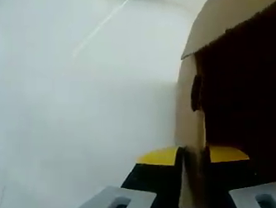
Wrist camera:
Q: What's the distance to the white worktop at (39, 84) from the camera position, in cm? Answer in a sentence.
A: The white worktop at (39, 84) sits 21.7 cm from the camera.
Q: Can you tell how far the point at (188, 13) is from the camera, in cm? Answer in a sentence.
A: The point at (188, 13) is at a depth of 30.6 cm.
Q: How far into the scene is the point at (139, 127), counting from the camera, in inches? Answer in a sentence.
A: The point at (139, 127) sits 7.5 in from the camera.
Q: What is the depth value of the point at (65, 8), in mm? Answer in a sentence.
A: The estimated depth of the point at (65, 8) from the camera is 309 mm.
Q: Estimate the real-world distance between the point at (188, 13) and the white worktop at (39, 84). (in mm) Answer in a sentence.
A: The 3D distance between the point at (188, 13) and the white worktop at (39, 84) comes to 300 mm.
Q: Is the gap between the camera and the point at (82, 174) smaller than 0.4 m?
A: Yes.
